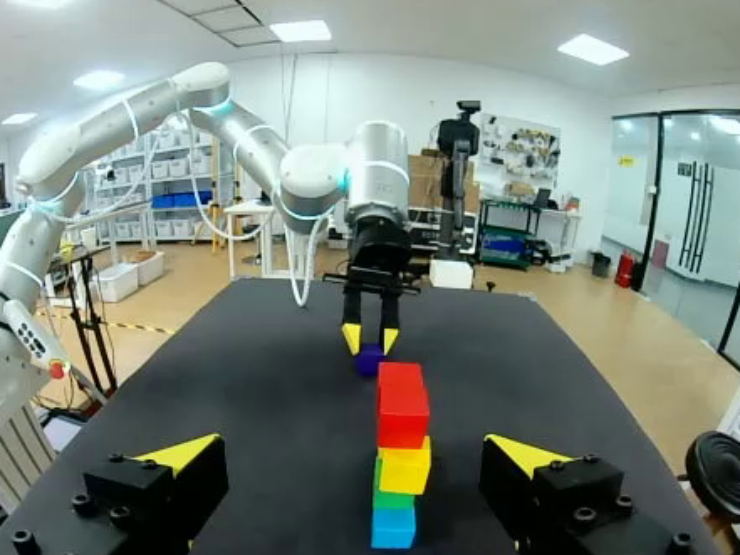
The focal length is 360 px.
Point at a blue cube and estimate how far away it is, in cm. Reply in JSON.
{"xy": [395, 522], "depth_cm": 22.3}
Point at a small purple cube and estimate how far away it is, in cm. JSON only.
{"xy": [368, 357], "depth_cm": 44.8}
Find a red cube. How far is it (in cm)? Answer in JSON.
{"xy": [401, 391], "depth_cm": 22.9}
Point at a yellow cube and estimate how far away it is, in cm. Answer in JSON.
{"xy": [406, 466], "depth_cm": 20.8}
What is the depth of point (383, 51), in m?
3.515
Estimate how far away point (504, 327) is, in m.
0.608
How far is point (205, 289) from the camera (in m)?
2.794
